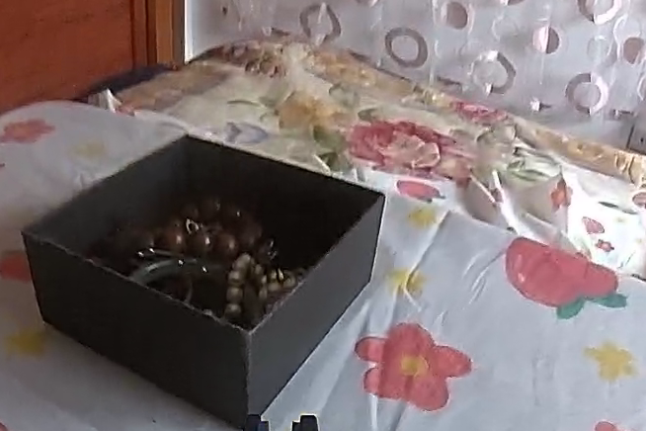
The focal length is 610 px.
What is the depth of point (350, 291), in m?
0.30
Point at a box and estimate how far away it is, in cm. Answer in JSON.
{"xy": [323, 222], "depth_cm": 32.2}
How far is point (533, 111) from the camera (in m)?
1.93
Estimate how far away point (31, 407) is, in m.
0.25
